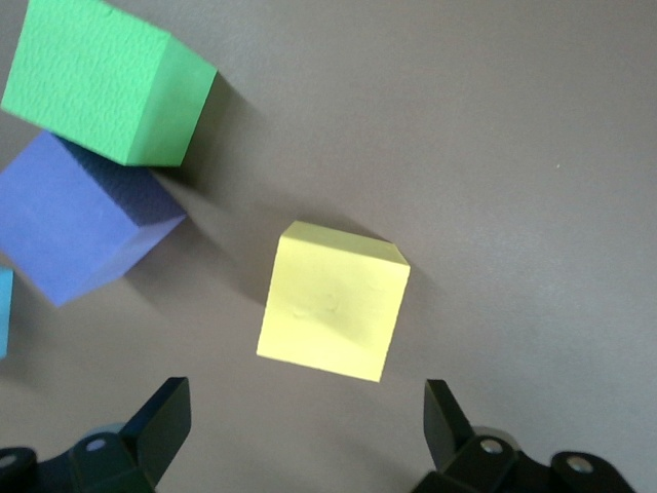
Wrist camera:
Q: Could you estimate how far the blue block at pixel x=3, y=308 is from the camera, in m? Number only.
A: 0.252
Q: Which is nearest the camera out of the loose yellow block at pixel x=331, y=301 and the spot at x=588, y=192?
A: loose yellow block at pixel x=331, y=301
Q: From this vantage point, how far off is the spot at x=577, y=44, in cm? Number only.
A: 21.7
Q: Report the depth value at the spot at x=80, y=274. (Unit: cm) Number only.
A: 19.0
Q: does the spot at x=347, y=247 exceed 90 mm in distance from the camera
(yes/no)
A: Yes.
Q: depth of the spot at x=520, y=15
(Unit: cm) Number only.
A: 21.5
